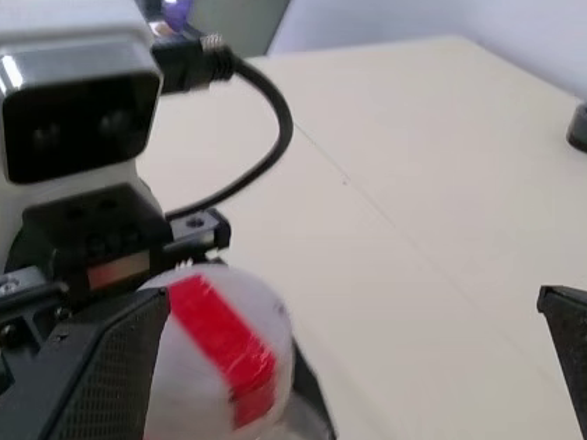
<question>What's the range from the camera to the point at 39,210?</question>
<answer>15.8 cm</answer>
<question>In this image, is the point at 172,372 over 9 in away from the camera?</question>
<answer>No</answer>
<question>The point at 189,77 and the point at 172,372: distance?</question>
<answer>9.0 cm</answer>
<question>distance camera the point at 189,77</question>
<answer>16.8 cm</answer>
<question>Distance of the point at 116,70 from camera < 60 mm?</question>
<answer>No</answer>
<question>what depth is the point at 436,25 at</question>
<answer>88.2 cm</answer>
